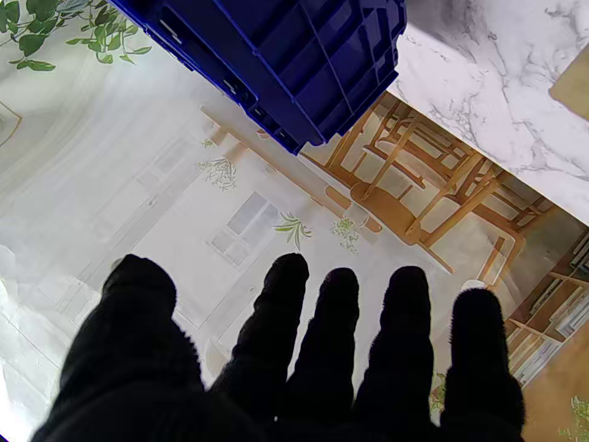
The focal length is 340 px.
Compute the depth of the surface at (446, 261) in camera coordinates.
67.2 centimetres
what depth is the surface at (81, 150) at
76.2 centimetres
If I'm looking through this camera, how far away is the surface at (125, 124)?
77.0 centimetres
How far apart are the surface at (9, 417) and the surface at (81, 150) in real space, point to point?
59.7 centimetres
